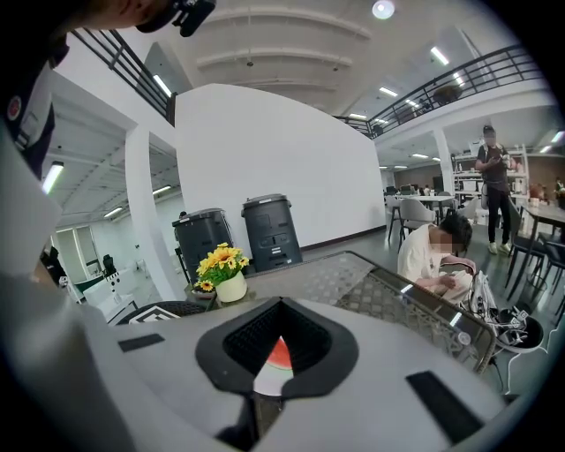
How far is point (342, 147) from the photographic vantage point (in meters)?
2.17

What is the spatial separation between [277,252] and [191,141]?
2.28 metres

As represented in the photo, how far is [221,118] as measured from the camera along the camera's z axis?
172.7 cm

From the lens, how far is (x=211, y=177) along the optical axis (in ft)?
6.22

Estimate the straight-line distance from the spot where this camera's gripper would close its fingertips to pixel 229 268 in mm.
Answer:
333

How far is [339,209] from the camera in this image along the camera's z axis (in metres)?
2.35

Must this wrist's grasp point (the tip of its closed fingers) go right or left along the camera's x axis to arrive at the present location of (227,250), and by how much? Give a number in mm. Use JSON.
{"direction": "left", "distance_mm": 181}

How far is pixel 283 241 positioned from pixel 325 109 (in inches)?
282.62

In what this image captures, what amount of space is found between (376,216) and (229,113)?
3462 millimetres

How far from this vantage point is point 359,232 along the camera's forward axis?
2.50 metres

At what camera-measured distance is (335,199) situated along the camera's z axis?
7.585ft

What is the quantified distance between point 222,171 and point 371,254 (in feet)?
8.52

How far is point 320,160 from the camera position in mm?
2141

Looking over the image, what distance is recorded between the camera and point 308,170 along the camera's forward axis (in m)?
2.14

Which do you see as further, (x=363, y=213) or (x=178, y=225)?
(x=363, y=213)

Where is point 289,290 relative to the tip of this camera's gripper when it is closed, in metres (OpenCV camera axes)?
(0.028, 0.151, 0.326)

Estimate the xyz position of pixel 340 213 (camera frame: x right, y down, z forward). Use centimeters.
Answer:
(107.3, -32.2, 236.9)

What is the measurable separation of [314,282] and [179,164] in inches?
101.96

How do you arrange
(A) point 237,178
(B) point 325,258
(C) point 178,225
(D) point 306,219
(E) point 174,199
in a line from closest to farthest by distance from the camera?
(B) point 325,258 → (C) point 178,225 → (A) point 237,178 → (D) point 306,219 → (E) point 174,199

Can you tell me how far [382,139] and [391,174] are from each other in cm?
371.3

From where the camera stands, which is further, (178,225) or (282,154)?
(282,154)

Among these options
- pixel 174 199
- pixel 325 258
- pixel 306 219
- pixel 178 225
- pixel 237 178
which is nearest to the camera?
pixel 325 258

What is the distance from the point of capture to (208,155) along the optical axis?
182.0 cm

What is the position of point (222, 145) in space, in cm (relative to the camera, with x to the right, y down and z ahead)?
(-96.8, -137.5, 182.8)

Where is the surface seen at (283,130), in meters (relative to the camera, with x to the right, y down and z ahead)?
(0.014, -1.698, 1.945)

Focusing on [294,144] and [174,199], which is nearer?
[294,144]

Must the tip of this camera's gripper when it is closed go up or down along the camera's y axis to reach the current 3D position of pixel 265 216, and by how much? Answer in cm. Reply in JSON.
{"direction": "up", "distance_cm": 20.0}
